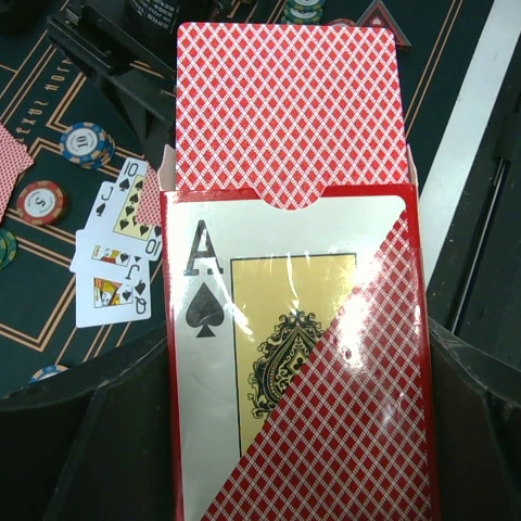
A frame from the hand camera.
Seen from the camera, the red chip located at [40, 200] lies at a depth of 370 mm.
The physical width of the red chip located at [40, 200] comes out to 42 mm.
